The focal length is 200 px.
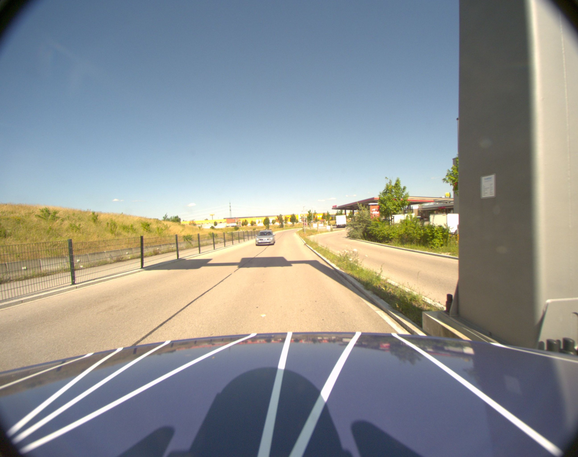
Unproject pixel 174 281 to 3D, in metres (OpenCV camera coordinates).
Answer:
(-4.00, 1.73, 7.02)

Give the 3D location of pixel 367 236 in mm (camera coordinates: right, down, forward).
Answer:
(7732, 600, 20297)

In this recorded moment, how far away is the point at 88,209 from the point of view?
25.6m

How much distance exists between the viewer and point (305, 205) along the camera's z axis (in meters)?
34.1

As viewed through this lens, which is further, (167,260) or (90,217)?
(90,217)

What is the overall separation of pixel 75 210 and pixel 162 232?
10642 millimetres

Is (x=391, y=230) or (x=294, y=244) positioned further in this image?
(x=294, y=244)

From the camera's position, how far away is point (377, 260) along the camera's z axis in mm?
9473

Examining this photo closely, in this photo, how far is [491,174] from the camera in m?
1.83

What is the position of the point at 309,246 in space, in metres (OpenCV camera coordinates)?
(1.66, 1.34, 17.08)

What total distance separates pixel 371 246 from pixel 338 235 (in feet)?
50.5

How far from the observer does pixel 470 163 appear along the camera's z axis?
2044mm

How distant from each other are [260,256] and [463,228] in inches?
447

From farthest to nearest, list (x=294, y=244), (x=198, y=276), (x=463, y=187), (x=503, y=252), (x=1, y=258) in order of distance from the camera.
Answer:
(x=294, y=244) → (x=1, y=258) → (x=198, y=276) → (x=463, y=187) → (x=503, y=252)

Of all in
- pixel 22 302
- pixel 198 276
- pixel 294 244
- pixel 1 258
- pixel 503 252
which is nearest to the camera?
pixel 503 252

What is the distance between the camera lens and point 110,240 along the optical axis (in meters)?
18.0

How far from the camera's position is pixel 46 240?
1405 centimetres

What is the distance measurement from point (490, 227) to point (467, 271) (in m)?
0.55

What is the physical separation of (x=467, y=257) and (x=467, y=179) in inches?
31.6

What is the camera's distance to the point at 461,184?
2.15 meters

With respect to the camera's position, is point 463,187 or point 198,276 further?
point 198,276

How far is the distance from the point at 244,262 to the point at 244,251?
5.64m

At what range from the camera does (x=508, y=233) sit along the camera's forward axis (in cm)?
173
